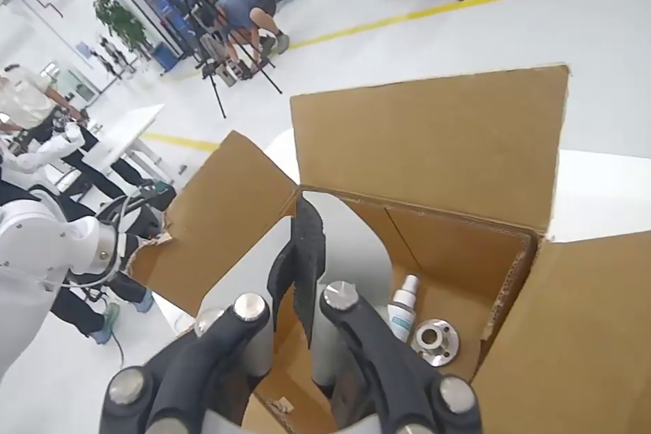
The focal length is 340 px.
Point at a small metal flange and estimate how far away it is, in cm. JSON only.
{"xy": [435, 343], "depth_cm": 38.0}
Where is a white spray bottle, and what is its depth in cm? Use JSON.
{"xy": [404, 299], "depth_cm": 42.9}
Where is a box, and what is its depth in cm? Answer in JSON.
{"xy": [422, 143], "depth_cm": 29.5}
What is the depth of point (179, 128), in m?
3.74
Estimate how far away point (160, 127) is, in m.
4.17
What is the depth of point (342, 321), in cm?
8.1
